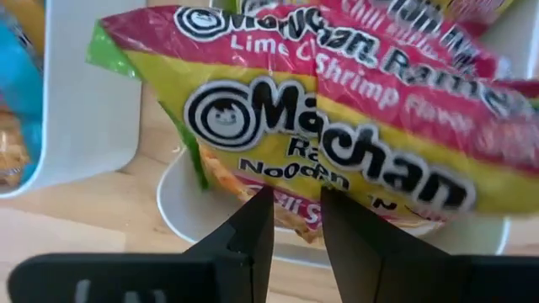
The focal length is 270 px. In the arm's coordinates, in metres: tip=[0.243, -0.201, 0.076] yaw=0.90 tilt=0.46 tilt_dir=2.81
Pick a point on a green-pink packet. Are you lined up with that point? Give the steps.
Green-pink packet: at (338, 168)
Going straight down, the gripper lands at: (300, 199)
Gap right in the image ≈ 0.013 m
Gap up in the image ≈ 0.012 m
Image right, in the arm's axes = (cos(yaw), sin(yaw)) = (cos(0.90), sin(0.90)) = (0.622, 0.783)
Image up, in the arm's axes = (-sin(yaw), cos(yaw)) = (-0.783, 0.622)
Move = gap right * image right + gap up * image up = 0.013 * (0.622, 0.783) + 0.012 * (-0.783, 0.622) = (-0.001, 0.018) m
New position = tip + move = (0.243, -0.201) + (-0.001, 0.018) = (0.242, -0.183) m
Length of the move = sqrt((-0.001)^2 + 0.018^2) = 0.018 m
Lined up (within 0.02 m)? 0.018 < 0.02, so yes
